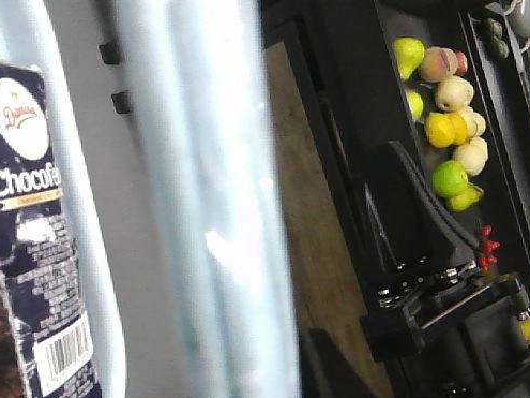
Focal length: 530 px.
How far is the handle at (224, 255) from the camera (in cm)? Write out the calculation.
Real size ≈ 1.4 cm
Edges: (167, 263), (286, 247)
Size in the image = √((286 - 167)² + (263 - 247)²) = 120 px
Distance = focal length × real size / size in the image = 530 × 1.4 / 120 = 6.2 cm
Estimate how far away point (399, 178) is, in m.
0.280
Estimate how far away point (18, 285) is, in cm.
14.7
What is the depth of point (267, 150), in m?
0.062
